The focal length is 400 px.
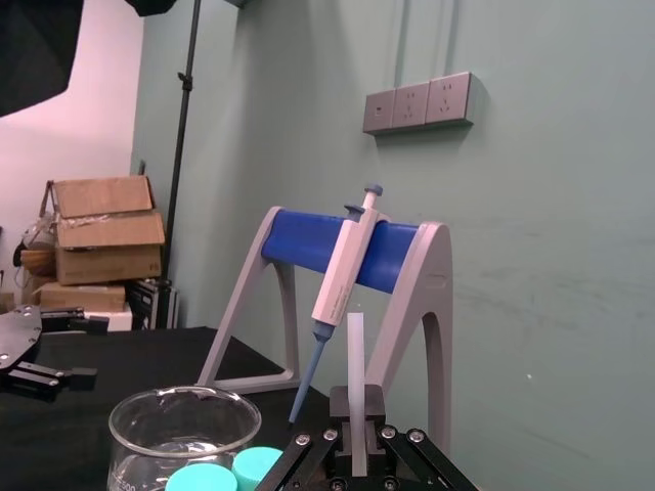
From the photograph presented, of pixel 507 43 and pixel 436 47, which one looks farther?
pixel 436 47

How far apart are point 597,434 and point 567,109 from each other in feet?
1.63

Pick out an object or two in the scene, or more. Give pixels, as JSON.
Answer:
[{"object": "rod", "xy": [355, 369]}]

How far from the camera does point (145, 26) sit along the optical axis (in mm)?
2458

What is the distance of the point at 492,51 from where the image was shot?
0.74 meters

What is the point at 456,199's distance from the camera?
777 mm

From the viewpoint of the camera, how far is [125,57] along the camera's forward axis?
7.994ft

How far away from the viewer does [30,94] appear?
1075mm

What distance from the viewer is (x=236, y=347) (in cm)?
78.0

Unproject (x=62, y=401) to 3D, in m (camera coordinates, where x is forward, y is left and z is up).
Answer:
(0.486, 0.327, -0.182)

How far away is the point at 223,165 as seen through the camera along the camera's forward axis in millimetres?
1533

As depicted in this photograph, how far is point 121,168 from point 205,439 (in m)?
2.61

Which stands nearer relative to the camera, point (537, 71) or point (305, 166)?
point (537, 71)

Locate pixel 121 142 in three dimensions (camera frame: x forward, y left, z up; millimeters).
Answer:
(2486, 1306, 680)

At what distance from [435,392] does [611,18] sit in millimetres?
616

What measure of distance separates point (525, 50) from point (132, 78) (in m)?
2.48

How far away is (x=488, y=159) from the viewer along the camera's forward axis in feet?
2.40

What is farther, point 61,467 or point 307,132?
point 307,132
